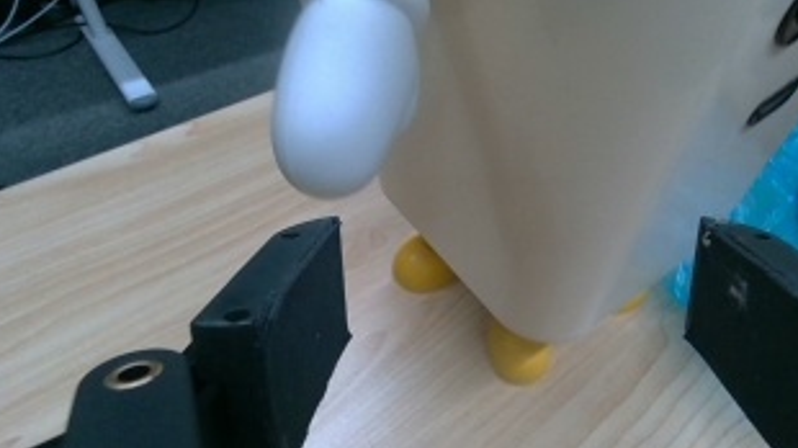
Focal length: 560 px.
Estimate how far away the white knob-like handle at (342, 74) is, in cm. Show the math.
Physical span ≈ 3.0 cm
Opposite edges: (281, 62), (417, 90)
Apparent span = √((417 - 281)² + (90 - 62)²) = 139 px
Depth = focal length · physical span / apparent span = 560 · 3.0 / 139 = 12.1 cm
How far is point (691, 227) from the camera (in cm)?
23.2
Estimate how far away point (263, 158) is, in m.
0.396
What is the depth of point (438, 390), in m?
0.293
